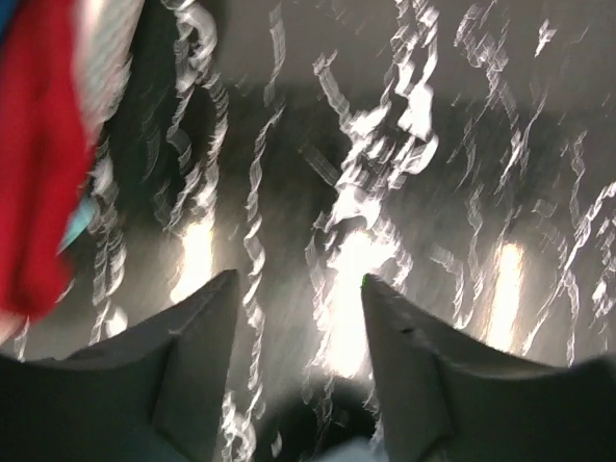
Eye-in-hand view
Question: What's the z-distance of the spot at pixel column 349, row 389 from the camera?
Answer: 27.2 centimeters.

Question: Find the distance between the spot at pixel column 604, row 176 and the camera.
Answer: 25.0 centimeters.

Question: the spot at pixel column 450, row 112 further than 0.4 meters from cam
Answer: No.

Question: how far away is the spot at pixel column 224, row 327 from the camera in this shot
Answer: 11.8 centimeters.

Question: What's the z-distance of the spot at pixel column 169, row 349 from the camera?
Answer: 7.6 centimeters.

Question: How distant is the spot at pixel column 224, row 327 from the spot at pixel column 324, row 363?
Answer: 16.6 centimeters.

